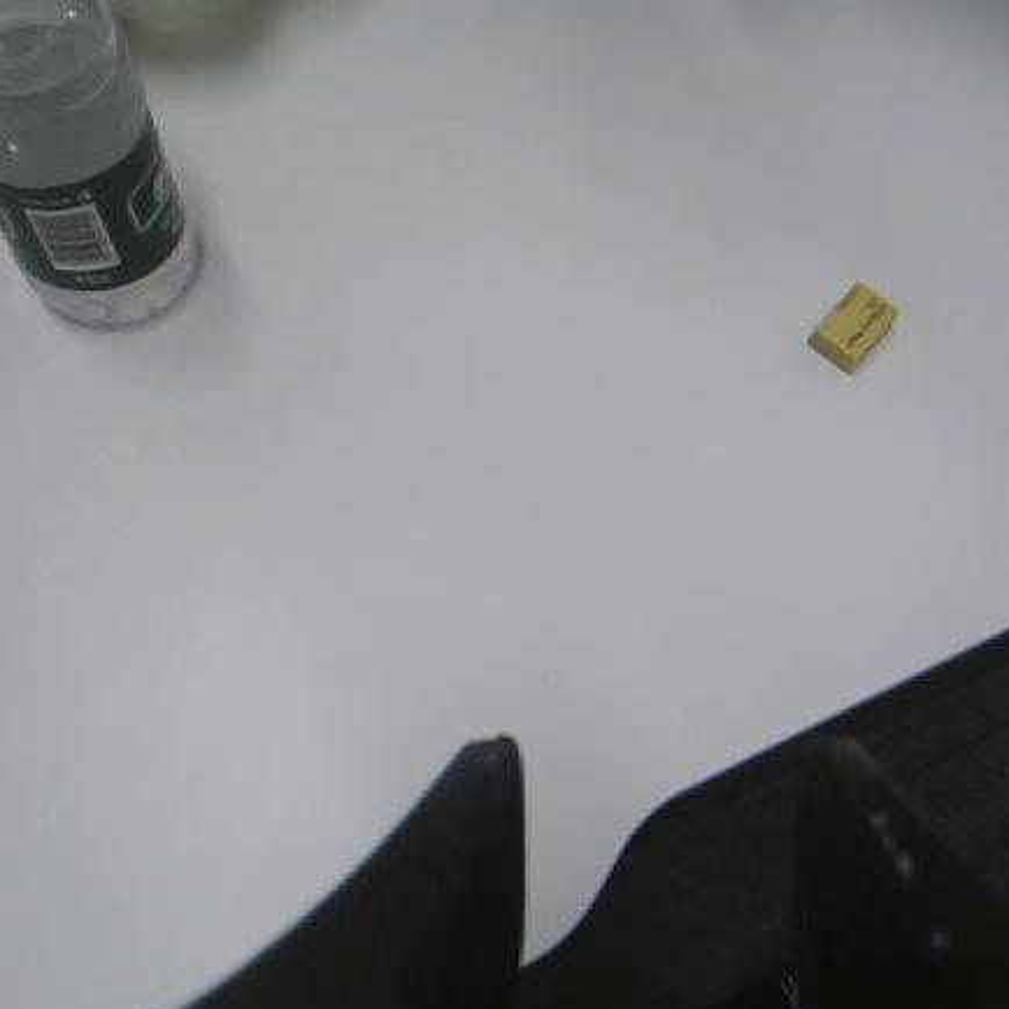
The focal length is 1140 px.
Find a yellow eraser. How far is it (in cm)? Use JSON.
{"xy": [861, 319], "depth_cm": 44.9}
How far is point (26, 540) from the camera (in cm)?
38.3
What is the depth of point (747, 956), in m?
1.038
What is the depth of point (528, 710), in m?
0.378
